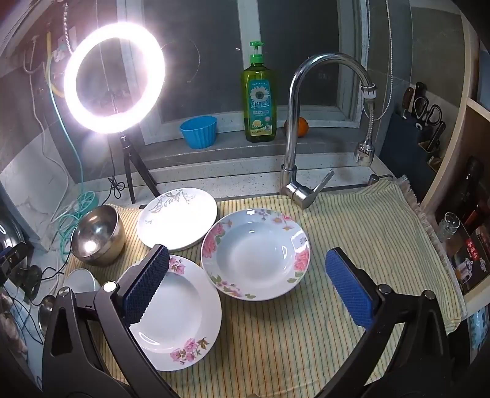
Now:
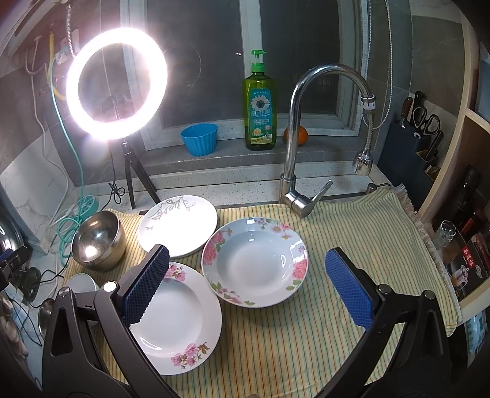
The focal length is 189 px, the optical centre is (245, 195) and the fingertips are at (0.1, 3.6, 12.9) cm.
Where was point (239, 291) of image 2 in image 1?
[239, 284]
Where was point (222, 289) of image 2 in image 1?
[222, 282]
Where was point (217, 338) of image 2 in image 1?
[217, 333]
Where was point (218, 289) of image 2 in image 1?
[218, 282]
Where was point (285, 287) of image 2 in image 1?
[287, 279]
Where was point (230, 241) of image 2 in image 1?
[230, 233]
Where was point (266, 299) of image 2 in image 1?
[268, 292]
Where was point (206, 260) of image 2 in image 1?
[205, 253]
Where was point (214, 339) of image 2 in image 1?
[214, 334]
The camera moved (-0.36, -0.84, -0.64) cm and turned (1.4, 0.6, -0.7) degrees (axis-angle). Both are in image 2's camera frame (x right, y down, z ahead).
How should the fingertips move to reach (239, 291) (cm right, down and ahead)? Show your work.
In image 1: (239, 284)
Lens distortion: small
Corrected for the turn = (239, 284) rotated by (-1.4, -0.6, 0.7) degrees = (236, 290)
Shift in x = 236 - 239 = -3 px, too small to triangulate
Depth ≈ 27.4 cm
Right of the camera ≈ -1.0 cm
Down from the camera ≈ 15.4 cm
From the fingertips = (right, down, depth) - fingertips = (-1.0, 15.4, 27.4) - (0.1, 3.6, 12.9) = (-1.1, 11.8, 14.5) cm
Would the fingertips close on that exact spot? no
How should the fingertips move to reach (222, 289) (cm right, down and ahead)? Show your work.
In image 1: (222, 282)
Lens distortion: small
Corrected for the turn = (222, 282) rotated by (-1.4, -0.6, 0.7) degrees = (219, 287)
Shift in x = 219 - 222 = -3 px, too small to triangulate
Depth ≈ 26.9 cm
Right of the camera ≈ -3.6 cm
Down from the camera ≈ 14.8 cm
From the fingertips = (right, down, depth) - fingertips = (-3.6, 14.8, 26.9) - (0.1, 3.6, 12.9) = (-3.7, 11.2, 14.0) cm
Would the fingertips close on that exact spot? no
